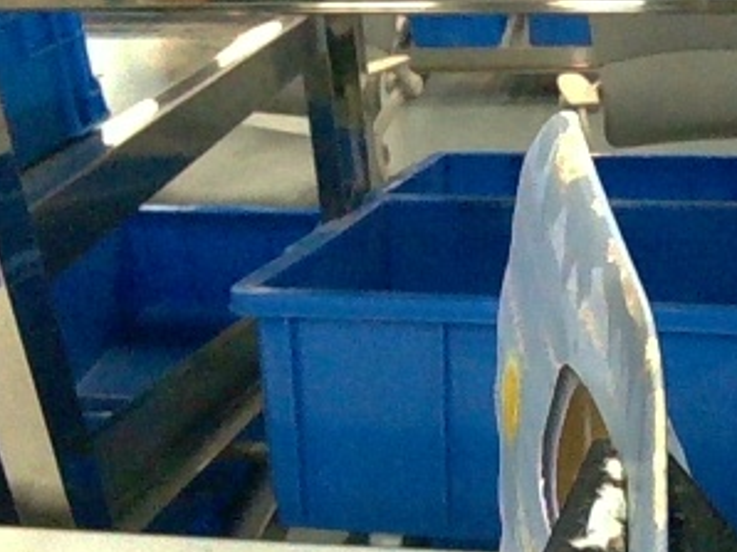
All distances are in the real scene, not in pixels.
direct distance the point at <312, 367>–the point at <406, 189> = 47.7 centimetres
direct distance the point at <142, 434>–the point at <550, 389> = 73.7 centimetres
direct distance the point at <23, 25>–the point at <43, 80> = 4.8 centimetres
